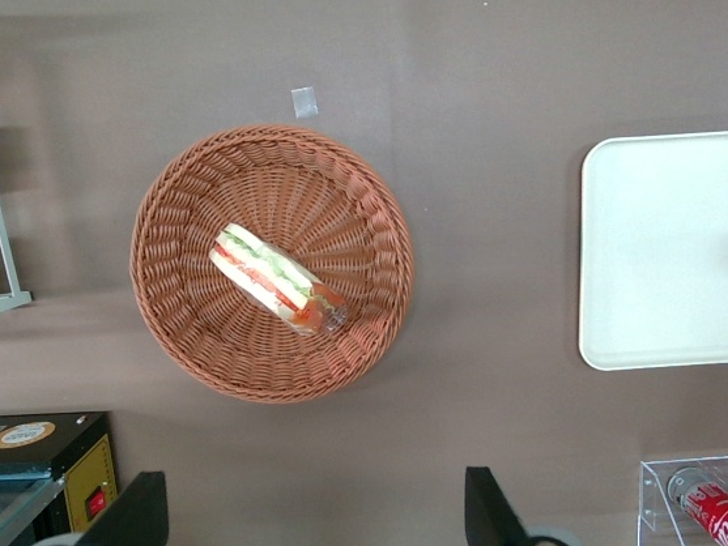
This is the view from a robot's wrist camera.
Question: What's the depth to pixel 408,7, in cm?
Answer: about 54.5 cm

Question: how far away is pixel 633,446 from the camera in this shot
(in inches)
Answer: about 24.5 in

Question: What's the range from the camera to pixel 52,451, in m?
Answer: about 0.501 m

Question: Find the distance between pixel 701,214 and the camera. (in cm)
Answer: about 58.0 cm

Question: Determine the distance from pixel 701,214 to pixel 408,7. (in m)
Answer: about 0.398 m

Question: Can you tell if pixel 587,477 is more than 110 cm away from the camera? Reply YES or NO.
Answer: NO

